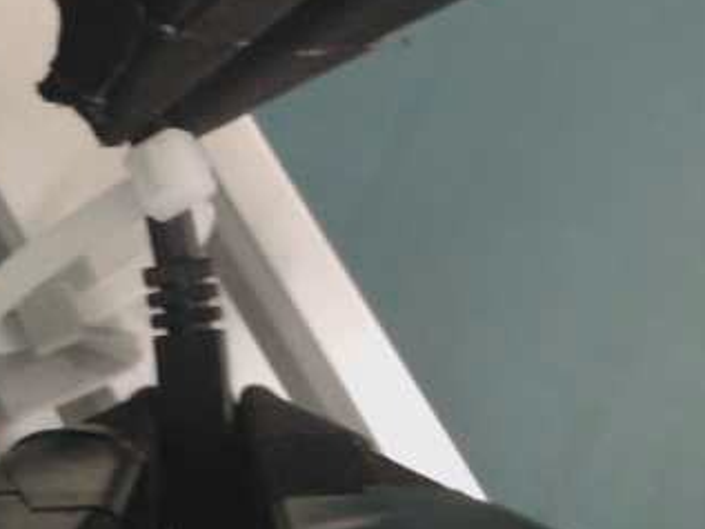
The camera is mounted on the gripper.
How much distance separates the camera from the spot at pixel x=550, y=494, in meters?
The depth is 0.23m.
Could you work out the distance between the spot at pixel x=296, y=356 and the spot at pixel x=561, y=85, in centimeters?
They're about 9cm apart.
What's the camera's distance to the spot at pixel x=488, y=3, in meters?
0.26m or so.
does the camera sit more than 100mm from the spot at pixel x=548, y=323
yes
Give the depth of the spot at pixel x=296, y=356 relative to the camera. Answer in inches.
Depth: 7in.
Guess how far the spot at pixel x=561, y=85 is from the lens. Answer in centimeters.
I'd say 26cm.
